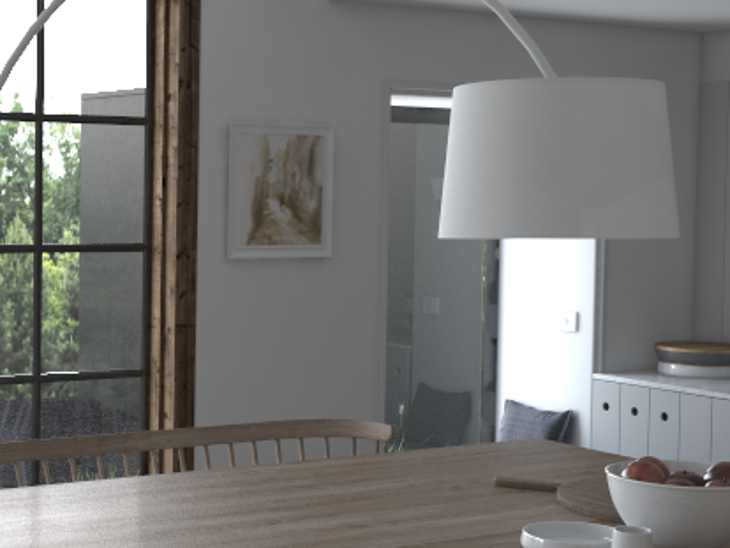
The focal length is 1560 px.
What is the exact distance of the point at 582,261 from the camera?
21.1 ft

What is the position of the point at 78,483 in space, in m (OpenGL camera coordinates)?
(-0.70, -0.51, -3.78)

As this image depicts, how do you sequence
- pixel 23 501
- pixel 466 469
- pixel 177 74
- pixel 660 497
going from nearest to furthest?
pixel 660 497 → pixel 23 501 → pixel 466 469 → pixel 177 74

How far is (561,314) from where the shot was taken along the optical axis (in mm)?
6531

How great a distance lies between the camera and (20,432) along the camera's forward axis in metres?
5.07

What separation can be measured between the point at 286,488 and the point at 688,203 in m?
3.36

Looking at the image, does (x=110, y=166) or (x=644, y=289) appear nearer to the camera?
(x=110, y=166)

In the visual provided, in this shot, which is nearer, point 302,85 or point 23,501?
point 23,501

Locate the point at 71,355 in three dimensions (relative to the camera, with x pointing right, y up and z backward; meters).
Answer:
(-0.98, -0.27, -5.17)

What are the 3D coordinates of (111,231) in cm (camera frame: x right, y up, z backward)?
(-86, 14, -524)

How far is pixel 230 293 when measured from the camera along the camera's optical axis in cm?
536

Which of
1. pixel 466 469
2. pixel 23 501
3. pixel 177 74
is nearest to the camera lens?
pixel 23 501

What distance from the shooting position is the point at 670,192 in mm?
2924

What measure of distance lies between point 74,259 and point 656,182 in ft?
8.96

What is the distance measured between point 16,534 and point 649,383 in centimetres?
346

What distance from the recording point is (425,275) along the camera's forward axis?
6628mm

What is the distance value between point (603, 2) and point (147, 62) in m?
1.63

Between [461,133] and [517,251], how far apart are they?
12.6ft

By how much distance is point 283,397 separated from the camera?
217 inches

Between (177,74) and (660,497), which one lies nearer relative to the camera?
(660,497)

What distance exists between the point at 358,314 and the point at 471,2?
1.19 m

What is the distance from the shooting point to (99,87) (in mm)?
5175

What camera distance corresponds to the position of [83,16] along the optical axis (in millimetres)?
5125
